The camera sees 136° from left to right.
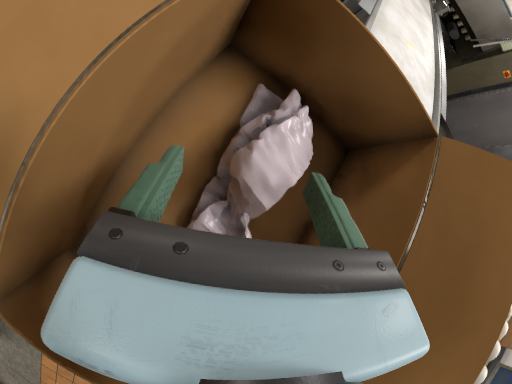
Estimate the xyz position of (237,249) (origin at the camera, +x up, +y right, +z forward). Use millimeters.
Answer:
(-17, -5, 63)

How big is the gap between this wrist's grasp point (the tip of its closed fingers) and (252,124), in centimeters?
9.7

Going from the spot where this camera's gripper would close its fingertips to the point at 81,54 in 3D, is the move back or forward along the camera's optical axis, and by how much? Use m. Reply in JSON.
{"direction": "back", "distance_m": 0.091}

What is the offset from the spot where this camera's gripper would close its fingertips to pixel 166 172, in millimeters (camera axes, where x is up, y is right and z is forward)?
(-5, -42, -43)

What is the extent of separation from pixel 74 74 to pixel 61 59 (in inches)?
0.44

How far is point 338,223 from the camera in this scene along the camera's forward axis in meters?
0.109

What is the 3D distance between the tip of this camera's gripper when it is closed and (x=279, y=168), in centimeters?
5.3

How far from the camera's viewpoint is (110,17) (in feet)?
0.200

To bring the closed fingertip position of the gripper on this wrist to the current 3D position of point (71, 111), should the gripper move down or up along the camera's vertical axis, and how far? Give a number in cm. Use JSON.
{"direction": "up", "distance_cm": 2.6}

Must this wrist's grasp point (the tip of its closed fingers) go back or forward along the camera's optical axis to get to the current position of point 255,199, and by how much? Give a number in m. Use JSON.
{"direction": "forward", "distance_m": 0.038}

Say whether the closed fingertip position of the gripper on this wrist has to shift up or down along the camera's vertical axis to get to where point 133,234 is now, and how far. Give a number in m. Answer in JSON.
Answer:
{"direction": "down", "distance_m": 0.027}

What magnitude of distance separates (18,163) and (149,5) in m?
0.102

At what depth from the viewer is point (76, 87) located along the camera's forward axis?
69 mm

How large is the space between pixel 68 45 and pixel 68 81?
0.017 meters

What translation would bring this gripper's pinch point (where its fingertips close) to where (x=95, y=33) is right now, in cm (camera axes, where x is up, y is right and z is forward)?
(5.8, -6.7, -9.2)

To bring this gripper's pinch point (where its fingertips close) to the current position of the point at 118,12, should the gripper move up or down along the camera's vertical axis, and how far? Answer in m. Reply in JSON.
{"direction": "up", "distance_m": 0.070}

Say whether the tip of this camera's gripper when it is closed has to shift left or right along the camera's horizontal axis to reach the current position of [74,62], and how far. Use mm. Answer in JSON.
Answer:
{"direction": "left", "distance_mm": 76}

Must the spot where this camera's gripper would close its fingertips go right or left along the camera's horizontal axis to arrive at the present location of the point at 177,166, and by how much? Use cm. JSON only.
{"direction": "left", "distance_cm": 4.2}

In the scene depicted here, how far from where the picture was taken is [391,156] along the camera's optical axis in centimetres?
22.9

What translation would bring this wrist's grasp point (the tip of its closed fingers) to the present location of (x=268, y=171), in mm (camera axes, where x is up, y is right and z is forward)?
(3, 18, 41)
